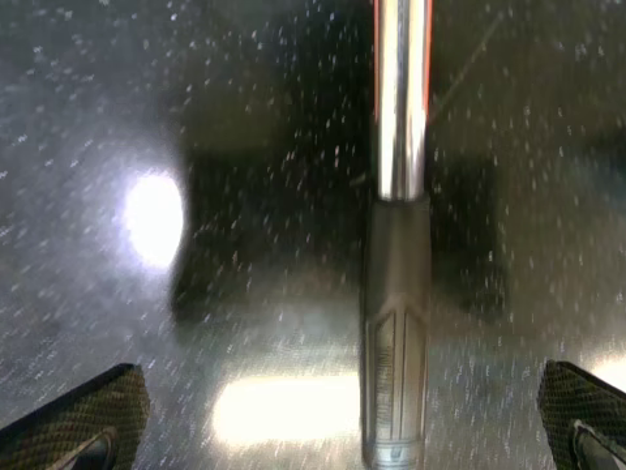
Would you say the point at (431, 26) or the point at (497, 405) is farther from the camera?
Answer: the point at (497, 405)
Would you say the point at (607, 440) or the point at (236, 372) is farther from the camera?
Answer: the point at (236, 372)
Next, the distance between the point at (239, 432) and the point at (431, 26). [centimetres] Roughly is fine.
Answer: about 12 cm
Depth estimate for the point at (261, 355), please. [centimetres] Roughly is fine.
Answer: about 12 cm
Along the viewing direction, how far away is the point at (239, 432), in centimetres? Roughly is fine.
Answer: about 13 cm
From the camera, how far is the point at (241, 387), in centimetres? Roughly is fine.
Answer: about 12 cm
Q: distance between the point at (261, 355) and the point at (236, 372), in centimetres? Roughly is fine.
Answer: about 1 cm
Please estimate how far the point at (241, 387) lies from the point at (607, 440). [centimetres] Roughly is fine.
Answer: about 9 cm
